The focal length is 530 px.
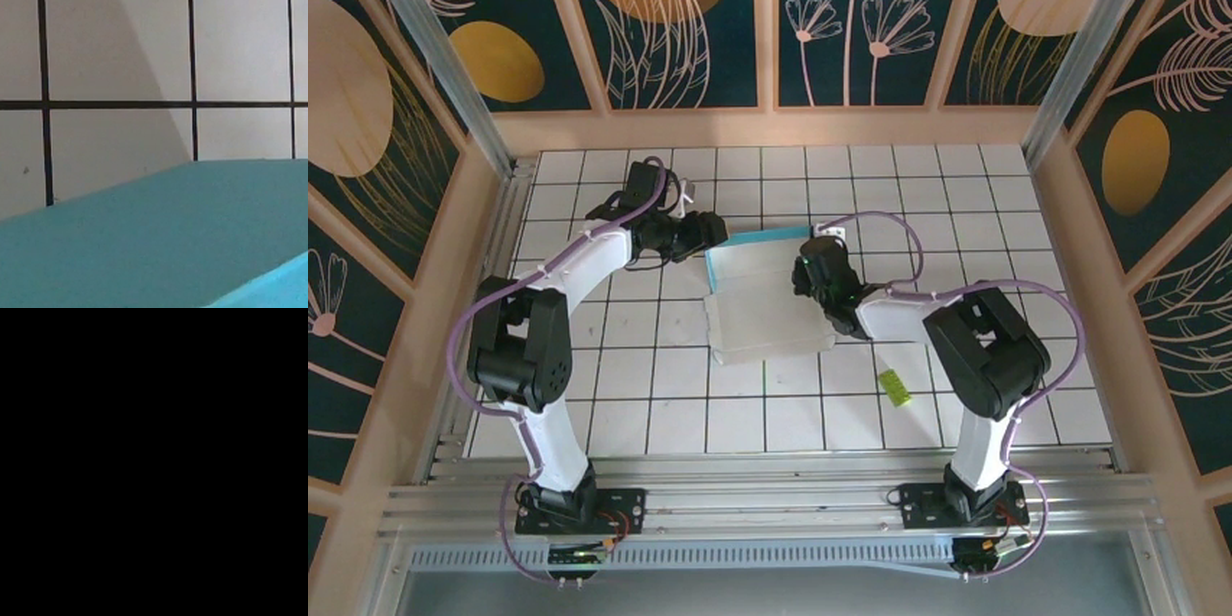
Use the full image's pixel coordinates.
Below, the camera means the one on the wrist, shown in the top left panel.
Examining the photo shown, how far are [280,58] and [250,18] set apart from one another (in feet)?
0.13

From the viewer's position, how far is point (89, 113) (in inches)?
9.78

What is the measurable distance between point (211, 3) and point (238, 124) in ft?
0.24

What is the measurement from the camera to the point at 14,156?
219 mm

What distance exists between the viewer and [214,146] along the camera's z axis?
316mm

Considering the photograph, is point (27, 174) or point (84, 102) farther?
point (84, 102)

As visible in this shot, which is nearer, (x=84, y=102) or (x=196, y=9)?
(x=84, y=102)

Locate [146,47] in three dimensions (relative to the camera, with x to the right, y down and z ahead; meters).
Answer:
(-0.005, -0.054, 0.275)

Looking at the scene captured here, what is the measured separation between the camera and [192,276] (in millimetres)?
124

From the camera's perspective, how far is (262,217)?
0.567ft

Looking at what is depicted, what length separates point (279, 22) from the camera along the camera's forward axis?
36.3 cm

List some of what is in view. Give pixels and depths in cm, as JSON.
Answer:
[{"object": "box", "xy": [160, 258], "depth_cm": 13.9}]

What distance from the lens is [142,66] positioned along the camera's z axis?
273 mm

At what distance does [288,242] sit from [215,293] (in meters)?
0.04

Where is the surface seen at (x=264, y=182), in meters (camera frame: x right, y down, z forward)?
(0.043, 0.011, 0.225)

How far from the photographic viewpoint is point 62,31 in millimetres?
237

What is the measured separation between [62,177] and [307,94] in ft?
0.71
